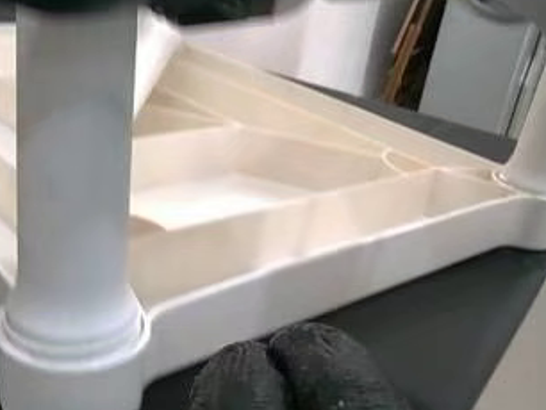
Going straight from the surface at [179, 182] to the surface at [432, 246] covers 16.1 cm.
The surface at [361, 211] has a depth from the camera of 39.4 cm.
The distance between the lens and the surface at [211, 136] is 47.2 cm.
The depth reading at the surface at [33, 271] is 21.9 cm.
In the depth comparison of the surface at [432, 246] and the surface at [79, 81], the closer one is the surface at [79, 81].
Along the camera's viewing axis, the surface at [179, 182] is 45.7 cm out.
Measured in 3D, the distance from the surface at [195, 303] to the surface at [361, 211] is 15.1 cm.
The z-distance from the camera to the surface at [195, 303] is 26.8 cm.
